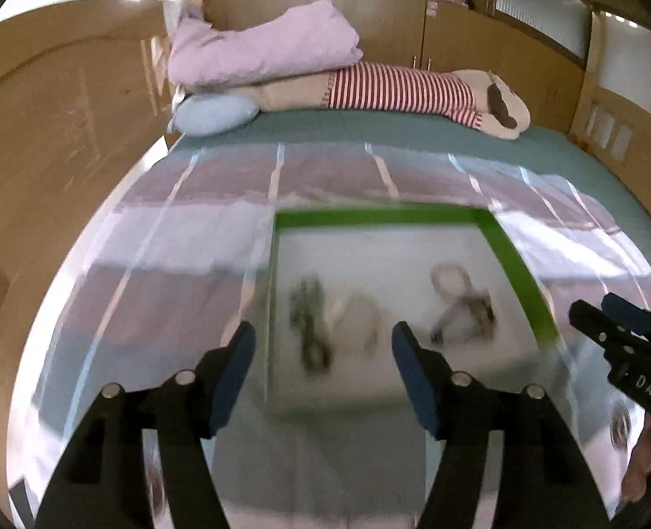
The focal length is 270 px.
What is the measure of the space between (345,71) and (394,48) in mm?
333

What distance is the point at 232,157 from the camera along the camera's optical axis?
0.518 metres

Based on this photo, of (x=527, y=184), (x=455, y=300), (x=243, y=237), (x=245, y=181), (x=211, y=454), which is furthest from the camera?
(x=527, y=184)

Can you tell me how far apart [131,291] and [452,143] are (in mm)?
760

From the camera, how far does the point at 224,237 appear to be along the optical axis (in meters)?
0.360

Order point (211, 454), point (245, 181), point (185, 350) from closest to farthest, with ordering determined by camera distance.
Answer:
point (211, 454), point (185, 350), point (245, 181)

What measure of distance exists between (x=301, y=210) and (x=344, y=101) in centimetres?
61.3

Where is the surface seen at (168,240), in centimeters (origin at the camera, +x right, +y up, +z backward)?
(-23.6, 3.4, -35.9)

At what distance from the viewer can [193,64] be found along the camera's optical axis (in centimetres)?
49.7

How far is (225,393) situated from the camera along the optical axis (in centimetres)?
7.8

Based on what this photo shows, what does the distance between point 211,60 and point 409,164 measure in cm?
56.8

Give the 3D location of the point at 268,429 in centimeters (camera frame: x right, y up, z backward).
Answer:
(-5.0, -14.8, -20.7)

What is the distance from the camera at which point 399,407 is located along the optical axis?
221 mm

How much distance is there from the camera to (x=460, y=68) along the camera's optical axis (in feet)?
2.642

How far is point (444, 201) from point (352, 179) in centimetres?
16.5

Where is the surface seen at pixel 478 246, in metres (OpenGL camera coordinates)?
(0.208, 0.023, -0.328)

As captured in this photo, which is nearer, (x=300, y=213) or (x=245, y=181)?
(x=300, y=213)

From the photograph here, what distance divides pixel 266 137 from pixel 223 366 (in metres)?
0.624

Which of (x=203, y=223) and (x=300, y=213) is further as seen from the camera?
(x=203, y=223)

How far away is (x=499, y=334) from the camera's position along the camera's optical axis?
262mm

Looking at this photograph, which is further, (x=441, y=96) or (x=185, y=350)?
(x=441, y=96)

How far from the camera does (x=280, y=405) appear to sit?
0.221m

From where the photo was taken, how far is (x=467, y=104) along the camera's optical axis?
70.3 cm
